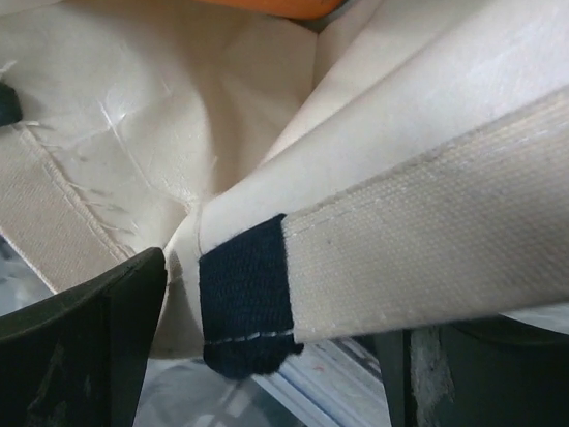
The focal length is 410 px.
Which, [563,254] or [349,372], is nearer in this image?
[563,254]

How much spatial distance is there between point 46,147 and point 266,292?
0.118 meters

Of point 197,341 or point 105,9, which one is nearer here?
point 197,341

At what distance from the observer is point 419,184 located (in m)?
0.072

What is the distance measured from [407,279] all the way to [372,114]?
3.2 cm

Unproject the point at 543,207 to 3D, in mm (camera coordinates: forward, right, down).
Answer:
(62, 39, -1)

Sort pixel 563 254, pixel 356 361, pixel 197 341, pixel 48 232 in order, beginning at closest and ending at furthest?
pixel 563 254
pixel 197 341
pixel 48 232
pixel 356 361

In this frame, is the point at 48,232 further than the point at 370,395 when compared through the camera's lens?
No

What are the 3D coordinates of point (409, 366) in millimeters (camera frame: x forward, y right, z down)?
(105, 32, 39)

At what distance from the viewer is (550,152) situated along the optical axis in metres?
0.060

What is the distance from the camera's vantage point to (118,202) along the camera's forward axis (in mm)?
163

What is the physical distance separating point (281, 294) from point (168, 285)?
0.057m

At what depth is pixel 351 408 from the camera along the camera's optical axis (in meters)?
0.334

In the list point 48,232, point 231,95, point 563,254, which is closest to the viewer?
point 563,254

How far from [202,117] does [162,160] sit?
0.026 metres

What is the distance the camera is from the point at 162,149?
171 millimetres

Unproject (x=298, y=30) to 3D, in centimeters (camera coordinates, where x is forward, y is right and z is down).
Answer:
(22.9, 0.8, -10.4)

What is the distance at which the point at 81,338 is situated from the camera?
3.23 inches

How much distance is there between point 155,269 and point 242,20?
0.474 feet

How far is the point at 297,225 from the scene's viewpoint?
9.2cm

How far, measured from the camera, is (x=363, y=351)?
0.317 meters

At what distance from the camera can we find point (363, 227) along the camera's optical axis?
80 millimetres
